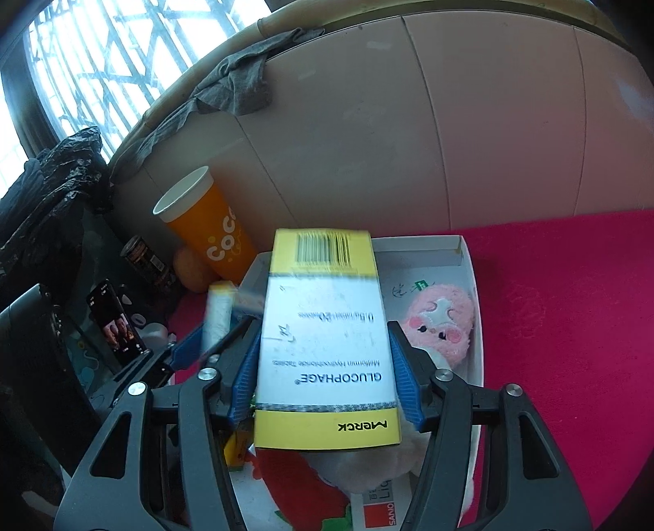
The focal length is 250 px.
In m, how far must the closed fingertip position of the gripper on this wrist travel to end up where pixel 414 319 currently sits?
0.09

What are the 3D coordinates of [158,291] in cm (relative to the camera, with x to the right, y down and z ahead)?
(-29.7, 4.3, 37.3)

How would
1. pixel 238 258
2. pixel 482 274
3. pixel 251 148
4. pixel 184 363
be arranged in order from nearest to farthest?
pixel 184 363
pixel 482 274
pixel 251 148
pixel 238 258

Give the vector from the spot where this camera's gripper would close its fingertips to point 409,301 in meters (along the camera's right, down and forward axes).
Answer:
(0.082, -0.003, 0.108)

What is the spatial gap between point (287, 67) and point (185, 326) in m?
0.37

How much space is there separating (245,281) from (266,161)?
0.472 ft

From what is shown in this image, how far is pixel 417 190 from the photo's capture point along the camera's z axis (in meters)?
0.26

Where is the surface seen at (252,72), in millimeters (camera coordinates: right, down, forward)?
(-69, -183, 177)

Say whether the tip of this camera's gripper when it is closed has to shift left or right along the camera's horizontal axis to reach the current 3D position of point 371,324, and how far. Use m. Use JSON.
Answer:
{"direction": "right", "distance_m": 0.019}

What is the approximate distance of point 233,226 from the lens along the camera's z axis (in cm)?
28.9

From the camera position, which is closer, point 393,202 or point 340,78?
point 340,78

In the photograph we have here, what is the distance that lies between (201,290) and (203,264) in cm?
4.7

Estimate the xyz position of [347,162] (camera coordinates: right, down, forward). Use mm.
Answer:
(23, -111, 250)

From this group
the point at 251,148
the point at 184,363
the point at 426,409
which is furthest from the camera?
the point at 251,148

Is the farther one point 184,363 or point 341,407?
point 184,363

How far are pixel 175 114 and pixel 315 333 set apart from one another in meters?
0.31

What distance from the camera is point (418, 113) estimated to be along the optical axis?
194mm

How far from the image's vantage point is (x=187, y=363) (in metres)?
0.16

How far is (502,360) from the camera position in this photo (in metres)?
0.16

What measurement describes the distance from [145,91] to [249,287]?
1.854 ft

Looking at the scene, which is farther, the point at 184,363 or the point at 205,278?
the point at 205,278

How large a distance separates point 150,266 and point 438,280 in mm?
431

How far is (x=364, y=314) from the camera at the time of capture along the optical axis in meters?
0.11

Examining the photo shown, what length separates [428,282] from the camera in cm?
24.2

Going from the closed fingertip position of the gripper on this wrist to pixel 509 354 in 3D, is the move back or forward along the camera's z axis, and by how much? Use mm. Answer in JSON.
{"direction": "forward", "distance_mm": 35}

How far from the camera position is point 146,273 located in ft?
1.15

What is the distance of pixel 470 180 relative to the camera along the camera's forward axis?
0.754 ft
